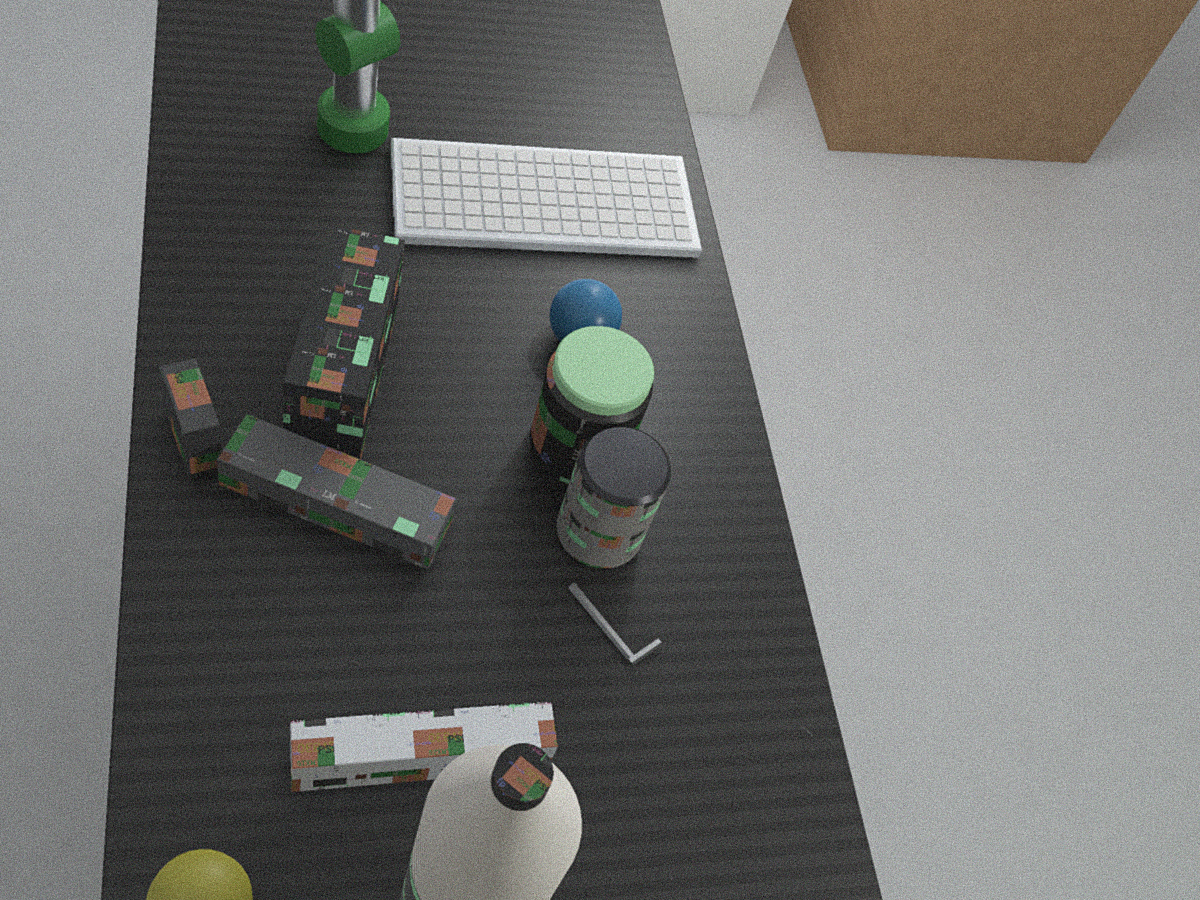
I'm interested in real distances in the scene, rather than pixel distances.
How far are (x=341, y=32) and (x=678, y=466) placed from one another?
49.5cm

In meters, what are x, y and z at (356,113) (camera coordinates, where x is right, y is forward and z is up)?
(-0.236, 1.265, 0.326)

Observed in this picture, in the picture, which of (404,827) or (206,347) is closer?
(404,827)

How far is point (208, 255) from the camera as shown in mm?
1188

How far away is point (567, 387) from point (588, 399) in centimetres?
2.0

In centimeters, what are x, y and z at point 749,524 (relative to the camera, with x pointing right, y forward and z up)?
(13.1, 114.2, -6.5)

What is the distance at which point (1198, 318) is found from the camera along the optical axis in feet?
8.46

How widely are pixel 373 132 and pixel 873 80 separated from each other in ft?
4.84

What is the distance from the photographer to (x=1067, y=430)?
7.699 ft

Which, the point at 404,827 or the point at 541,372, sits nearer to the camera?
the point at 404,827

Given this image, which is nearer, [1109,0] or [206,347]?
[206,347]

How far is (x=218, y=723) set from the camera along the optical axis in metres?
0.95

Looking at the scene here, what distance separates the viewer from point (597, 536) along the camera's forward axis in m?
1.04

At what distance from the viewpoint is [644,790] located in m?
0.99

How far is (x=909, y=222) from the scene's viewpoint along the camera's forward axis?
2.57m

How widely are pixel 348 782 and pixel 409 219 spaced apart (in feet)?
1.79

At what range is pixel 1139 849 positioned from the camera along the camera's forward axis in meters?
1.92
